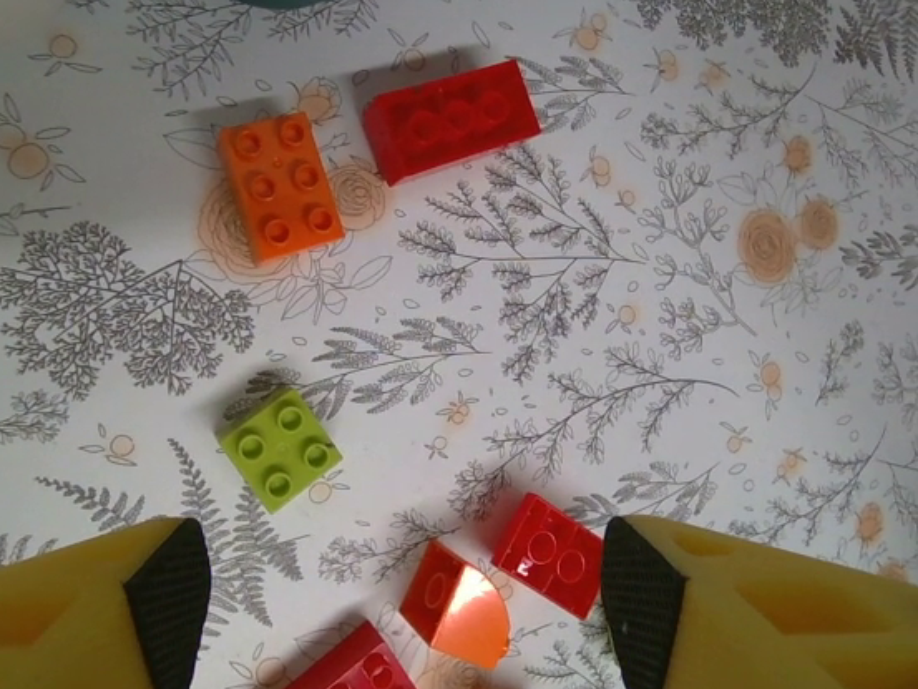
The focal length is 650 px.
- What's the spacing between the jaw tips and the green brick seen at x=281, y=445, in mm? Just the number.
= 136
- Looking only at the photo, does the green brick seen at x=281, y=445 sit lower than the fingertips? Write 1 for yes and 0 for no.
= 0
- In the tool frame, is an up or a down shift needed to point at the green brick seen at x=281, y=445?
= down
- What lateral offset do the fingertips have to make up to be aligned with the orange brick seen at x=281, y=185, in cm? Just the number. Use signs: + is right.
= -4
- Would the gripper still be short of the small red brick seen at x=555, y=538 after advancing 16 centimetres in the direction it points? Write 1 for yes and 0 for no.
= 0
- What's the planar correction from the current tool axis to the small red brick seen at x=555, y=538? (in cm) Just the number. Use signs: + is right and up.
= (+6, -12)
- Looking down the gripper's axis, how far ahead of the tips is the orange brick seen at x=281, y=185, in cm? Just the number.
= 15
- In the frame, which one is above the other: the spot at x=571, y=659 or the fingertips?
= the fingertips
